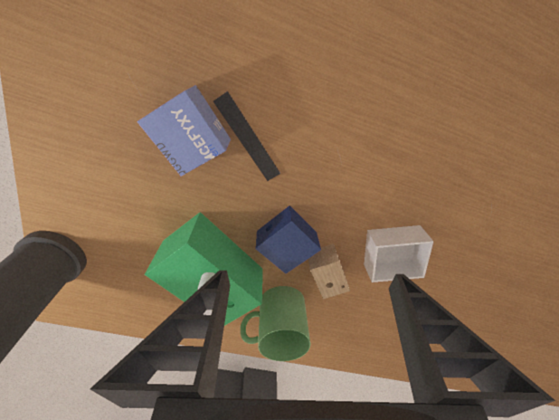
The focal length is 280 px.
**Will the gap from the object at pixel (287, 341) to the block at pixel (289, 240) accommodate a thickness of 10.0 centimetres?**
nope

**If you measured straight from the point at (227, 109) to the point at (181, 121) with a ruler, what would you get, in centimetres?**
roughly 6.1 centimetres

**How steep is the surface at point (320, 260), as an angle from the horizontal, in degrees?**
roughly 90 degrees

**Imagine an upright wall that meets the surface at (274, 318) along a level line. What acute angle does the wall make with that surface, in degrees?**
roughly 0 degrees

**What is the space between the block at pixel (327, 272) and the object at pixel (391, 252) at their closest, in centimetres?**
roughly 3.6 centimetres

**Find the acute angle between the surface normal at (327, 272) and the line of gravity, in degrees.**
roughly 0 degrees

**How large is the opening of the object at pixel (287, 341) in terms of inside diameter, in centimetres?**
roughly 8.0 centimetres

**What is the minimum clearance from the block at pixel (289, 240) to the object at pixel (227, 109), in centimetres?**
roughly 5.0 centimetres

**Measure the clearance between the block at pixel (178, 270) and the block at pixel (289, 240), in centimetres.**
roughly 4.1 centimetres

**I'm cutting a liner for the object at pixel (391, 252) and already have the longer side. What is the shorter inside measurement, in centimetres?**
roughly 6.5 centimetres

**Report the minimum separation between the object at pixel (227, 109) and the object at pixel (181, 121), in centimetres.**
roughly 0.7 centimetres

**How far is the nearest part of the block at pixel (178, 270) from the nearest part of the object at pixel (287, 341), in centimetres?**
roughly 4.3 centimetres

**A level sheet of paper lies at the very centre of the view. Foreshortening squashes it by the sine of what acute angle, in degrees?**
roughly 60 degrees

